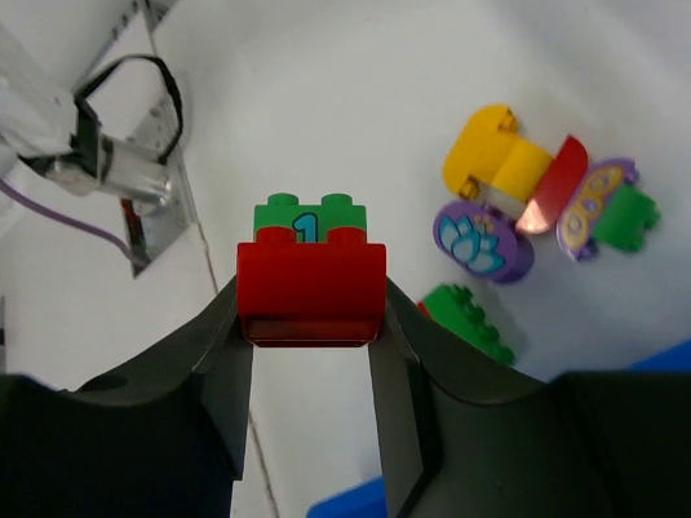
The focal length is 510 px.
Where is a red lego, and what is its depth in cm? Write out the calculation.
Location: (315, 295)
Edges: (237, 286), (385, 286)
Size in pixels = 385 - 237 = 148 px
Physical size ≈ 3.2 cm
Distance from the camera = focal length · physical size / size in pixels = 510 · 3.2 / 148 = 11.0 cm
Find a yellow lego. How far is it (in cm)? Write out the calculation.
Location: (490, 155)
Edges: (460, 136), (536, 184)
Size in pixels = √((536 - 460)² + (184 - 136)²) = 90 px
Physical size ≈ 5.6 cm
Distance from the camera = focal length · physical size / size in pixels = 510 · 5.6 / 90 = 31.7 cm
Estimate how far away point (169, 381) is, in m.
0.075
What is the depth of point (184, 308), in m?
0.551
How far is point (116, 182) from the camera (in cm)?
57.4
